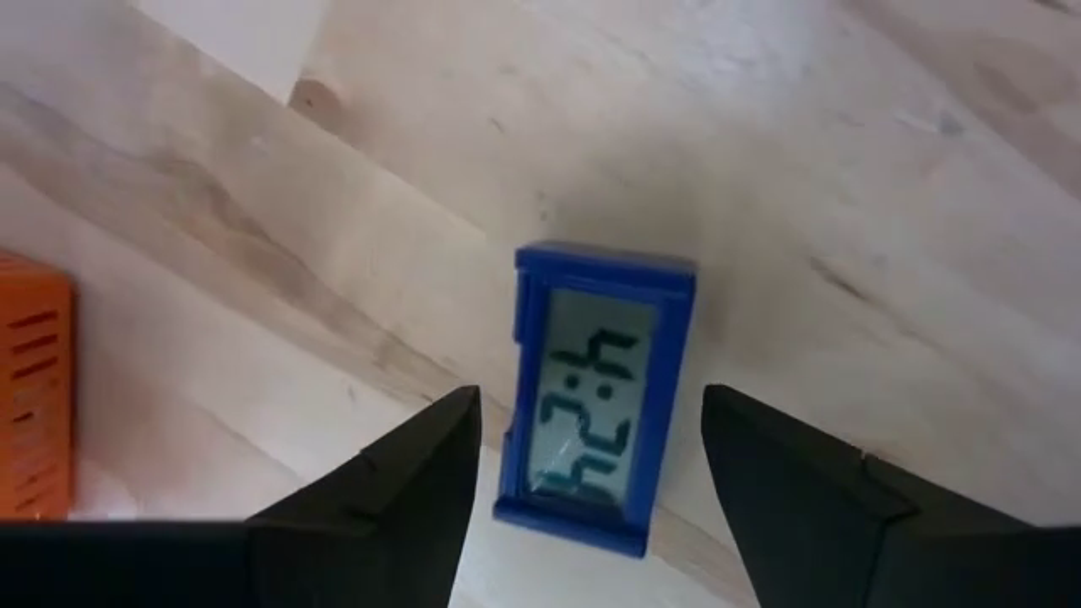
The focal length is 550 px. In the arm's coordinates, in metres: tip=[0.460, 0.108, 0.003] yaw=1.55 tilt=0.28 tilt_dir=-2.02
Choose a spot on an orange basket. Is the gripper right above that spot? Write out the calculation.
Orange basket: pixel (36, 287)
Spot straight below the gripper: (596, 404)
Error right in the image ≈ -0.147 m
Error up in the image ≈ 0.017 m
Image right, in the arm's axes = (cos(yaw), sin(yaw)) = (cos(1.55), sin(1.55)) = (0.021, 1.000)
Image up, in the arm's axes = (-sin(yaw), cos(yaw)) = (-1.000, 0.021)
Move = error right × image right + error up × image up = -0.147 × (0.021, 1.000) + 0.017 × (-1.000, 0.021) = (-0.020, -0.147) m
New position = tip + move = (0.460, 0.108) + (-0.020, -0.147) = (0.440, -0.039) m
Distance to move = √((-0.020)² + (-0.147)²) = 0.148 m
Lined up (within 0.02 m)? 0.148 ≥ 0.02, so no
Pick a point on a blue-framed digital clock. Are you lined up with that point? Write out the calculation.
Blue-framed digital clock: pixel (605, 301)
Spot straight below the gripper: (596, 404)
Error right in the image ≈ 0.002 m
Error up in the image ≈ 0.021 m
Image right, in the arm's axes = (cos(yaw), sin(yaw)) = (cos(1.55), sin(1.55)) = (0.021, 1.000)
Image up, in the arm's axes = (-sin(yaw), cos(yaw)) = (-1.000, 0.021)
Move = error right × image right + error up × image up = 0.002 × (0.021, 1.000) + 0.021 × (-1.000, 0.021) = (-0.021, 0.002) m
New position = tip + move = (0.460, 0.108) + (-0.021, 0.002) = (0.439, 0.110) m
Distance to move = √((-0.021)² + 0.002²) = 0.021 m
Lined up (within 0.02 m)? 0.021 ≥ 0.02, so no
